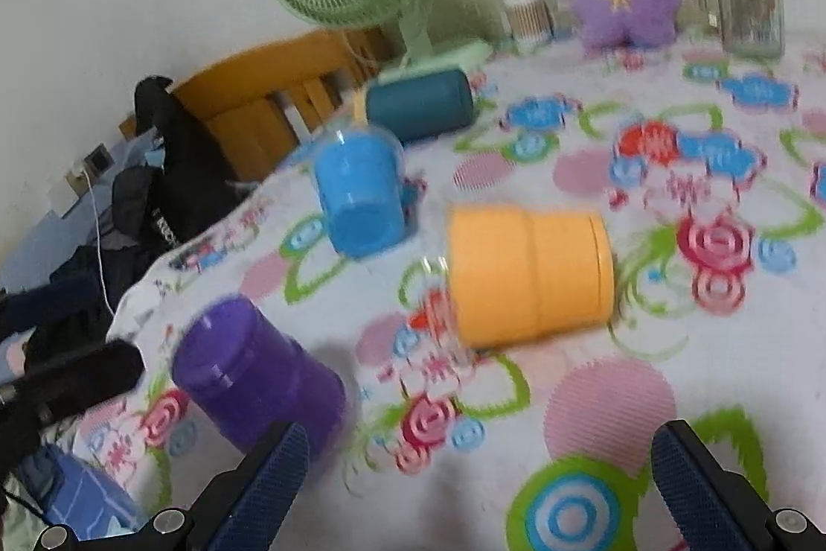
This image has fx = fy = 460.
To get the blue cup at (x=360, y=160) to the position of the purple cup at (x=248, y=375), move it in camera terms 1.3 cm left, 12.9 cm down and 13.1 cm back.
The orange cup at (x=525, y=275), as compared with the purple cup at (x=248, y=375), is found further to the right in the image.
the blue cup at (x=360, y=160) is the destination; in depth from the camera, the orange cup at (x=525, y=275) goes farther
